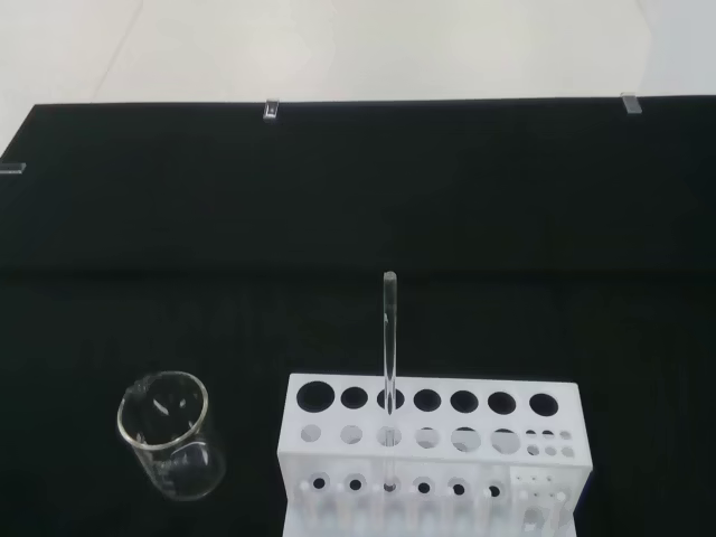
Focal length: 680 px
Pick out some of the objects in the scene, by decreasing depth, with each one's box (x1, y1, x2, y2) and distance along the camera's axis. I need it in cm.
1. glass beaker: [116, 371, 226, 500]; 56.1 cm
2. white test tube rack: [277, 374, 592, 537]; 49.5 cm

